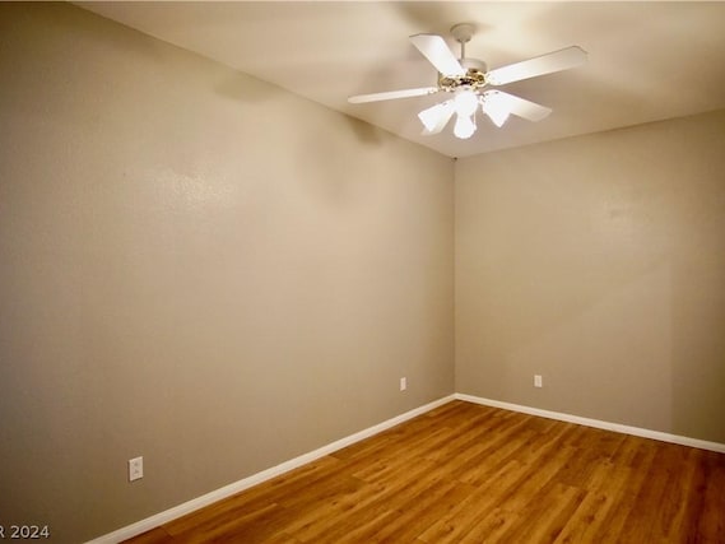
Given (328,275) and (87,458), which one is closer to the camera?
(87,458)

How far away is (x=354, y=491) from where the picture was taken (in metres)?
2.76

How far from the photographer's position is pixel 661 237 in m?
3.50

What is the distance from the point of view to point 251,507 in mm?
2582

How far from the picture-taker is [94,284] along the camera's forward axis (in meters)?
2.19

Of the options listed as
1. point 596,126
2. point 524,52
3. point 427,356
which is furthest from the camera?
point 427,356

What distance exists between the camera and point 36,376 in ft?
6.62

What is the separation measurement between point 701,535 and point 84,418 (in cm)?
327

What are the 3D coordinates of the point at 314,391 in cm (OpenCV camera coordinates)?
(-36, 91, 326)

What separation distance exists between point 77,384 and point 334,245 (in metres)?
1.90

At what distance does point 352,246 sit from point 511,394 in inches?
92.1

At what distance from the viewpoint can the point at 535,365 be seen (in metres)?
4.20

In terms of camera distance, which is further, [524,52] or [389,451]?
[389,451]

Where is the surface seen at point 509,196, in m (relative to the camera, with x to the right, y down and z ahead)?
(1.53, -0.78, 4.39)

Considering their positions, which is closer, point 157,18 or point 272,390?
point 157,18

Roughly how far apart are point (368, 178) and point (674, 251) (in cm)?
263

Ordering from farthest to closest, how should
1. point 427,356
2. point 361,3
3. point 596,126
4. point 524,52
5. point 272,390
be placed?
point 427,356
point 596,126
point 272,390
point 524,52
point 361,3

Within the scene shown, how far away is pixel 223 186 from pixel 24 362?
136cm

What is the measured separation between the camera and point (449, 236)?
470 centimetres

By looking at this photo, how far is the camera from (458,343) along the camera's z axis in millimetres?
4743

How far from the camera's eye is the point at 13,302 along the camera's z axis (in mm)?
1961

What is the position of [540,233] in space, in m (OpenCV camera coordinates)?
(1.78, -0.38, 4.17)

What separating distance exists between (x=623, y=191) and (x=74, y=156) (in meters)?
4.04
